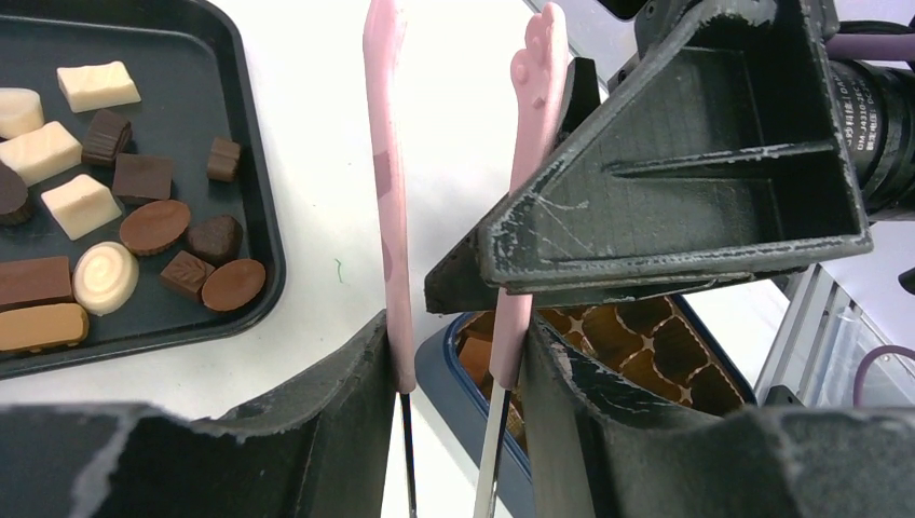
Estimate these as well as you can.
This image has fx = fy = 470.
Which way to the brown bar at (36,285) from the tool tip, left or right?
Left
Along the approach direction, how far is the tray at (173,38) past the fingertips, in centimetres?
~24.2 centimetres
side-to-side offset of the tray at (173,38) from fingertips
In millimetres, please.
198 millimetres left
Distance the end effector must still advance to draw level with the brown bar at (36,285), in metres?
~0.052 metres
